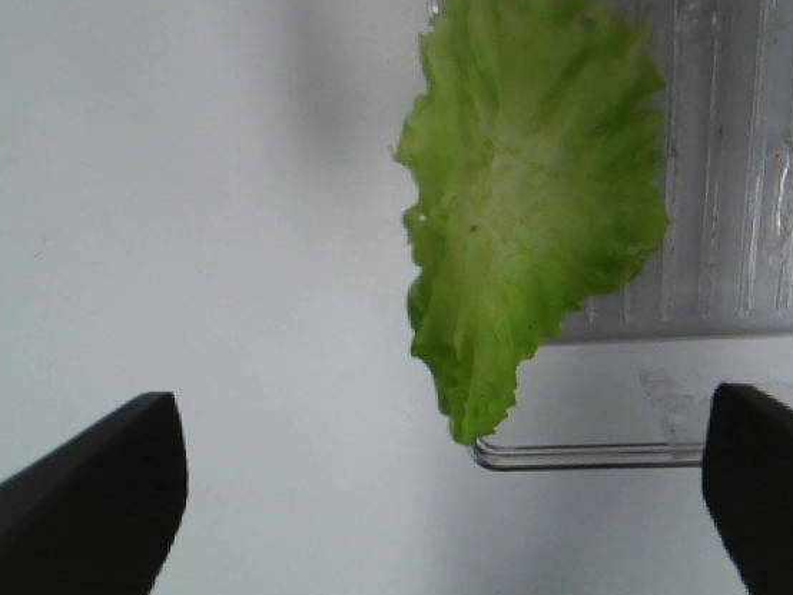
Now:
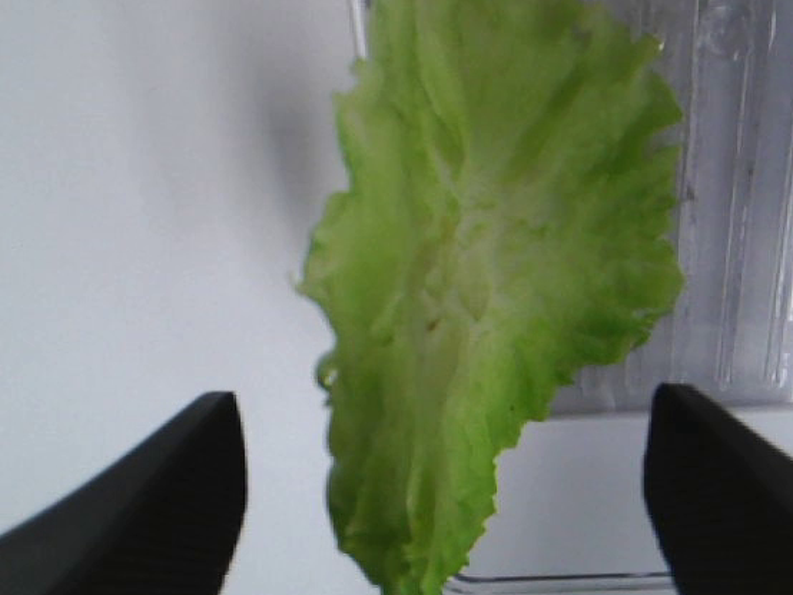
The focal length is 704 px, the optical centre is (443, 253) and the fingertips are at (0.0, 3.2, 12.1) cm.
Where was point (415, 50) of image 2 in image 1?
[467, 21]
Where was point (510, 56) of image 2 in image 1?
[534, 34]
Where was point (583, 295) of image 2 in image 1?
[588, 233]
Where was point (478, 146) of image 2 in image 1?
[508, 102]
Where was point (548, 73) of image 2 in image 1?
[562, 49]
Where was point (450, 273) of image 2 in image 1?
[486, 196]
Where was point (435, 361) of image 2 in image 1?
[475, 256]
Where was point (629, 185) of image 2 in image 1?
[624, 141]
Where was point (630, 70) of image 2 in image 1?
[625, 50]
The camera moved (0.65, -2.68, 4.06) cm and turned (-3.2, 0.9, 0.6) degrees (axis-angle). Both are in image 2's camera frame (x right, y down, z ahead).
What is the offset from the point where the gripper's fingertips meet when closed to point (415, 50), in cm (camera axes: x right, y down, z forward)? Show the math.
In image 1: (467, 21)
Lens distortion: small
Corrected for the turn = (467, 21) rotated by (3.2, -0.9, -0.6) degrees = (454, -24)
Disparity in y = -24 − 50 = -74 px
Pixels from centre = -24 − 253 = -277 px
Depth = (focal length × move down − pixels from centre × move ahead) / disparity = (704 × (-2.68) − (-277) × 4.06) / (-74) = (-1886.72 − (-1124.62)) / (-74) = -762.1 / (-74) = 10.3 cm
Right of the camera = (x − centre x) × depth / focal length = (415 − 443) × 10.3 / 704 = -0.4 cm
Down from the camera = (y − centre y) × depth / focal length = (50 − 253) × 10.3 / 704 = -3.0 cm
Offset = (right, down, depth) − fingertips = (-0.4, -3.0, 10.3) − (0.0, 3.2, 12.1) = (-0.4, -6.2, -1.8) cm
Would the fingertips close on that exact spot? no
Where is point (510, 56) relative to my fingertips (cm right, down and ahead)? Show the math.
In image 1: (534, 34)
Lens distortion: small
Corrected for the turn = (534, 34) rotated by (3.2, -0.9, -0.6) degrees = (522, -10)
Disparity in y = -10 − 56 = -66 px
Pixels from centre = -10 − 253 = -263 px
Depth = (focal length × move down − pixels from centre × move ahead) / disparity = (704 × (-2.68) − (-263) × 4.06) / (-66) = (-1886.72 − (-1067.78)) / (-66) = -818.94 / (-66) = 12.4 cm
Right of the camera = (x − centre x) × depth / focal length = (510 − 443) × 12.4 / 704 = 1.2 cm
Down from the camera = (y − centre y) × depth / focal length = (56 − 253) × 12.4 / 704 = -3.5 cm
Offset = (right, down, depth) − fingertips = (1.2, -3.5, 12.4) − (0.0, 3.2, 12.1) = (1.2, -6.7, 0.3) cm
Would the fingertips close on that exact spot? no
